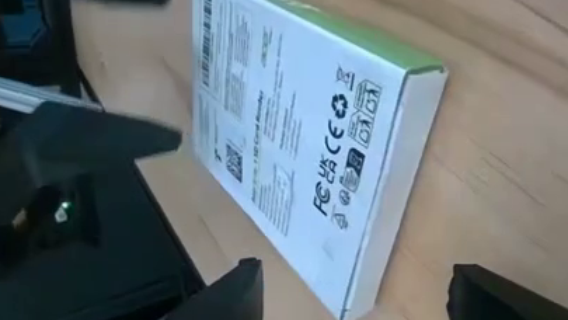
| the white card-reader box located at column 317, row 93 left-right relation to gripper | Left |
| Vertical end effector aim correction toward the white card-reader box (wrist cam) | Up |
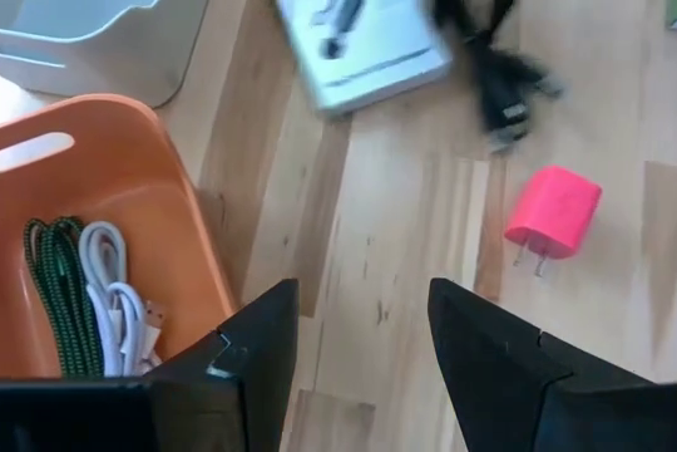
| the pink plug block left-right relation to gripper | Right |
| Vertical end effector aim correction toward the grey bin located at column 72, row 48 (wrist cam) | Up |
